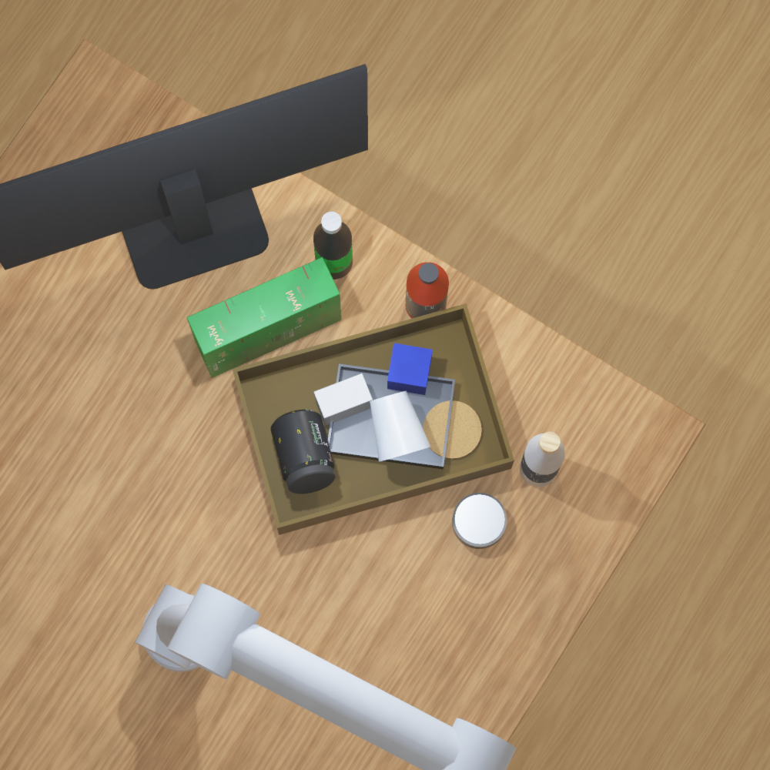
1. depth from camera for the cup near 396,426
roughly 3.39 m
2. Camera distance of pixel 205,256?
roughly 3.54 m
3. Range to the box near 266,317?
roughly 3.36 m
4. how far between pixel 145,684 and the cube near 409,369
roughly 0.63 m
